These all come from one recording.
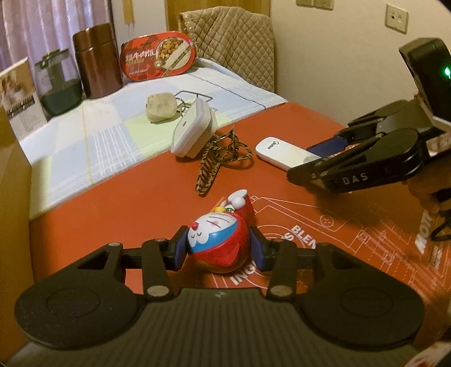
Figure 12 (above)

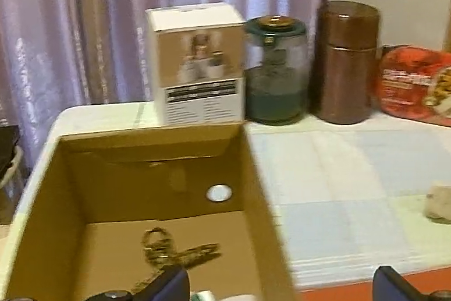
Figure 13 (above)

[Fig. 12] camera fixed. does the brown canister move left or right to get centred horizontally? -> Right
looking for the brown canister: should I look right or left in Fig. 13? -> Right
